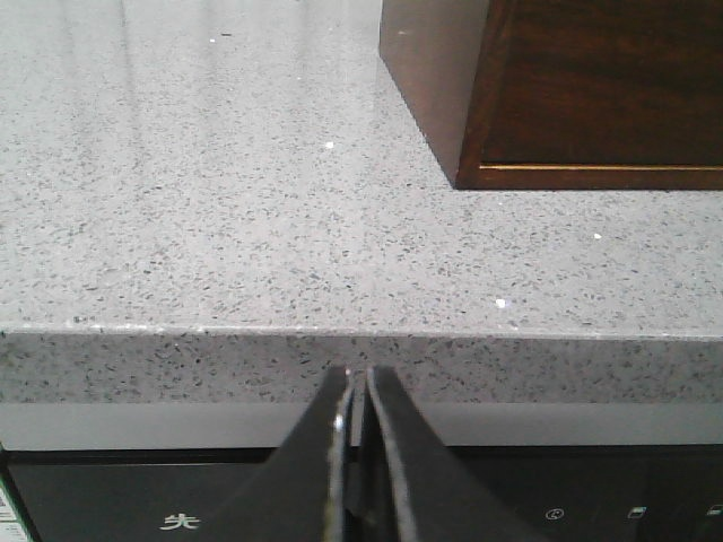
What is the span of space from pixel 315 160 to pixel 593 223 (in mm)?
139

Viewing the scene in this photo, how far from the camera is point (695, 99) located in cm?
26.7

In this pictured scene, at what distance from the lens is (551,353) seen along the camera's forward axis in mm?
195

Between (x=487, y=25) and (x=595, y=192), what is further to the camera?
(x=595, y=192)

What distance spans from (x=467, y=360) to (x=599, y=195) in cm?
12.8

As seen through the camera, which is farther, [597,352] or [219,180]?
[219,180]

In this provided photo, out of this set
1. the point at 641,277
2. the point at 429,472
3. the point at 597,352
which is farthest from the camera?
the point at 641,277

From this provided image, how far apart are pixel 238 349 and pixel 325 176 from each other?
116 mm

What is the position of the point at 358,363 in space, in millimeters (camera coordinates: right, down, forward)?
(-1, 40, 191)

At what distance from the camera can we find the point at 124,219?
0.23 m

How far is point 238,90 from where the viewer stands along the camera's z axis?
36.9 cm

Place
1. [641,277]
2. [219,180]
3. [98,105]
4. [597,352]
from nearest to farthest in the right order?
[597,352] < [641,277] < [219,180] < [98,105]

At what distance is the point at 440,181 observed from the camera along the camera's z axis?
27.6cm

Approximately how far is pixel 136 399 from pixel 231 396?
0.106 feet

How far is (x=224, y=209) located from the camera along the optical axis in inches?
9.53

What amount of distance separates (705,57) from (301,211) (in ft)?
0.65

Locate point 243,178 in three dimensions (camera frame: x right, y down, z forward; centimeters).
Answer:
(-5.7, -3.2, 26.7)

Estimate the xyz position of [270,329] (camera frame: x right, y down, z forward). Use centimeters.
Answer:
(-3.0, 2.8, 18.3)

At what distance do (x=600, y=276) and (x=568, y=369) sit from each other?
4.3cm

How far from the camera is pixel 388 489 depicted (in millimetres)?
75

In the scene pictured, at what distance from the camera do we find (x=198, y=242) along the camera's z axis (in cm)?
22.0

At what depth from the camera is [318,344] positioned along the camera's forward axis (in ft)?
0.61

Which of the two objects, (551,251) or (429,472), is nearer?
(429,472)
